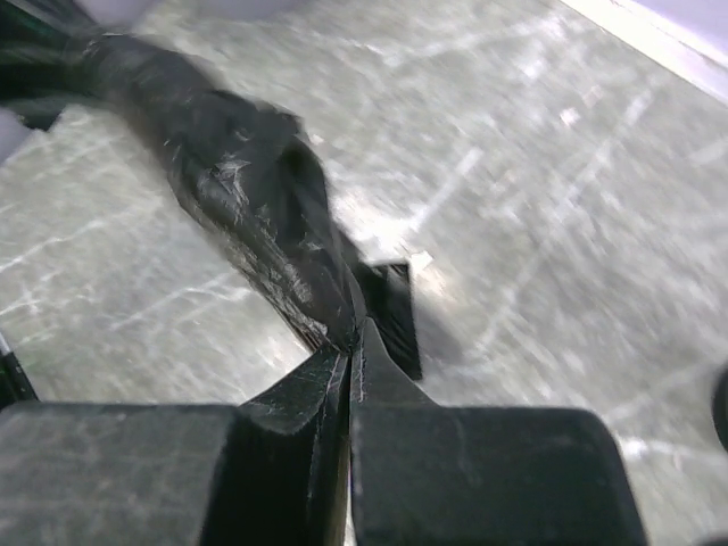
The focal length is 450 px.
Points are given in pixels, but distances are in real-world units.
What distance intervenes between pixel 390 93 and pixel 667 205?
284mm

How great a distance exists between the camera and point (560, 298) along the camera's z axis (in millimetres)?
391

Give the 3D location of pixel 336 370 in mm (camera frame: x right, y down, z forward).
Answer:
(-8, 22, 98)

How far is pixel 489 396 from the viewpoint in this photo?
1.275 feet

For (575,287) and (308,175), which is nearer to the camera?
(308,175)

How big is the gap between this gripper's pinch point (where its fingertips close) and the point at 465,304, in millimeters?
276

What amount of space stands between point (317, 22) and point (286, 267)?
1.573 feet

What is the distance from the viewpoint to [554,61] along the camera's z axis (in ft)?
1.43

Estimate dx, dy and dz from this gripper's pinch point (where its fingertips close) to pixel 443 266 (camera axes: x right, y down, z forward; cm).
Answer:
(7.2, -2.2, 27.2)

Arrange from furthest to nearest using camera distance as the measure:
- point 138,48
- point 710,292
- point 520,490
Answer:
point 710,292
point 138,48
point 520,490

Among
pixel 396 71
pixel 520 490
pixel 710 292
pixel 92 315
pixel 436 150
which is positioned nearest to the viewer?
pixel 520 490

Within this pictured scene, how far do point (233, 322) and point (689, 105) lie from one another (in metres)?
0.48

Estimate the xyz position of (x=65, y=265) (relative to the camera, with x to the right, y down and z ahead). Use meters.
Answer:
(-0.372, -0.006, 0.536)

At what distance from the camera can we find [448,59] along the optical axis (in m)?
0.47

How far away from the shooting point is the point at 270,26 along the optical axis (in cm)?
53.1

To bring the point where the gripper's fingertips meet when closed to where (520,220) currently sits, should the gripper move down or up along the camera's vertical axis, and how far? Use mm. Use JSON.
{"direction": "up", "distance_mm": 65}

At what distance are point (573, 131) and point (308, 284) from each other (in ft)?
1.24

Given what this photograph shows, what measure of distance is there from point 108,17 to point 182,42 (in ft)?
0.43

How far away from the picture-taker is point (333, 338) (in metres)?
0.12

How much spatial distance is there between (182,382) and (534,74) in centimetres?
47.4

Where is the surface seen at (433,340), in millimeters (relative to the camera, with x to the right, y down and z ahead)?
(56, 64, 410)

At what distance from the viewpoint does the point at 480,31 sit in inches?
18.19

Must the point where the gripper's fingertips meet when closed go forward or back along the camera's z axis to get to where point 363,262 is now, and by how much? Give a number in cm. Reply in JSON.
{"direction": "forward", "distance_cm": 29.3}

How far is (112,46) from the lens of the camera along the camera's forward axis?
200 millimetres

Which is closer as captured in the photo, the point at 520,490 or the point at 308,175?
the point at 520,490

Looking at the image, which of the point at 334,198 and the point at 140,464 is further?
the point at 334,198

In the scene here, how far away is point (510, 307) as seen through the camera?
0.40 m
